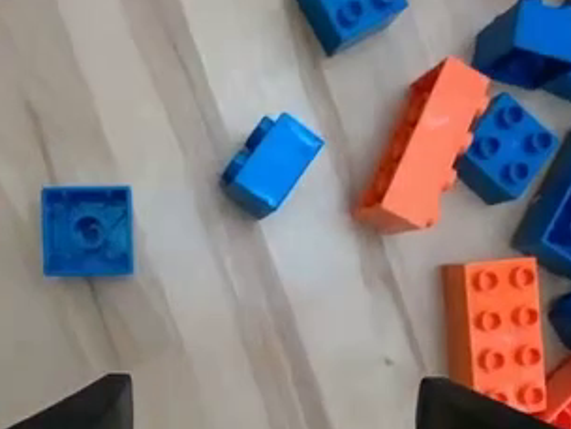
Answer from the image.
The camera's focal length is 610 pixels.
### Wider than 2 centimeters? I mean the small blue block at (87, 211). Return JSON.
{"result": true}

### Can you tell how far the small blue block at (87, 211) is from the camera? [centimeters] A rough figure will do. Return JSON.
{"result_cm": 22}

